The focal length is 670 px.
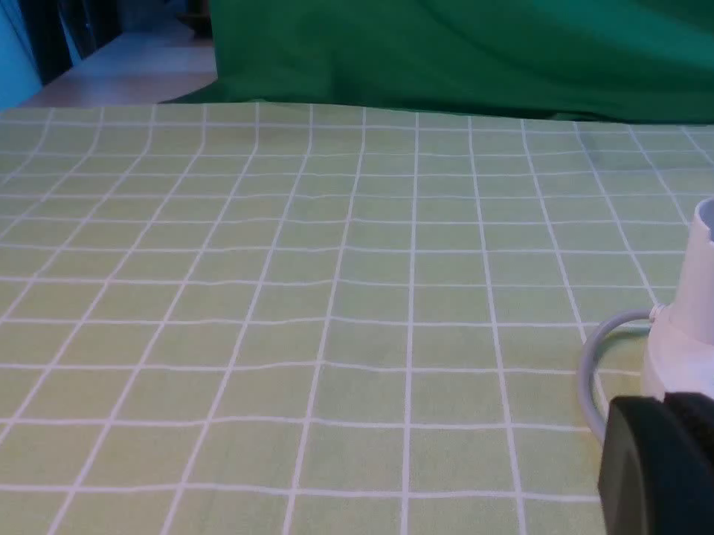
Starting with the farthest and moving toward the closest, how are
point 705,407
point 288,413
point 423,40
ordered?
point 423,40, point 288,413, point 705,407

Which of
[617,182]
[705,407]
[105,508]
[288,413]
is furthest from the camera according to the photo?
[617,182]

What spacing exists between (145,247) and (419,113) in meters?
0.297

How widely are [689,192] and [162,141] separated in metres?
0.447

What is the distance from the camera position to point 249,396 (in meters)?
0.344

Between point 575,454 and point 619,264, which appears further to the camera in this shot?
point 619,264

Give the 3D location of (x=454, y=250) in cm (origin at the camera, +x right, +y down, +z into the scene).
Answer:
(6.6, -1.2, 45.2)

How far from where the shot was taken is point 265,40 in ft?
2.111

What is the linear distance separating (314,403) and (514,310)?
5.23 inches

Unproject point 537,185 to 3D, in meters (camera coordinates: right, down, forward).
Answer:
(0.144, -0.066, 0.528)

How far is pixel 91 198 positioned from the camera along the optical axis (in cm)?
53.9

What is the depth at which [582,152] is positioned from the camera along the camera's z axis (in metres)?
0.566

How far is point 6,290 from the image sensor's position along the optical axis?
17.24 inches

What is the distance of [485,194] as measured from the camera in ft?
1.694

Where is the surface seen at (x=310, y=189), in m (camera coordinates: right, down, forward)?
(-0.037, -0.062, 0.537)

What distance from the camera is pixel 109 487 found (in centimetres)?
30.2

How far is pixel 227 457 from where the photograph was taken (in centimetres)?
31.1

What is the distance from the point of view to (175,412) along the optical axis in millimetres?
337

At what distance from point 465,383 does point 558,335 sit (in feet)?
0.218

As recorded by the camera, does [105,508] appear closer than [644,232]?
Yes

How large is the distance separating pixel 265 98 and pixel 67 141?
0.184 metres

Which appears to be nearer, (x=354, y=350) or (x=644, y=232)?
(x=354, y=350)
